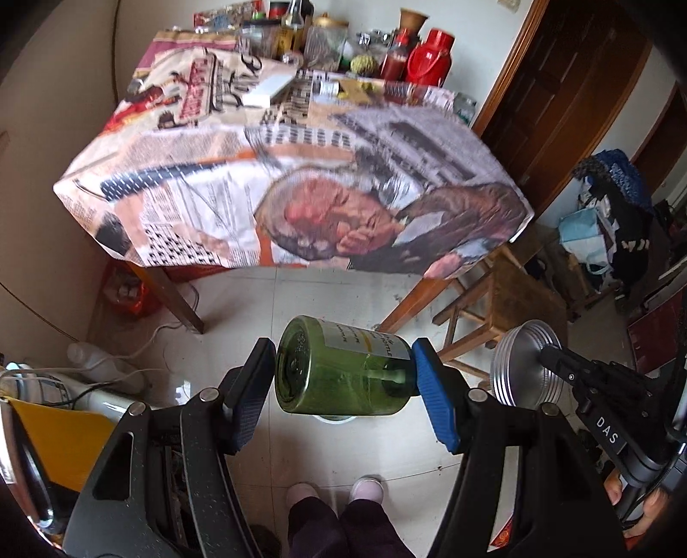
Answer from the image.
Can the camera see the table right now? Answer yes or no. -> yes
Would you say the spot at column 224, row 154 sits under 65 centimeters away from the camera? Answer yes or no. -> yes
distance from camera to the spot at column 230, row 290? Roughly is fine. -> 94 centimeters
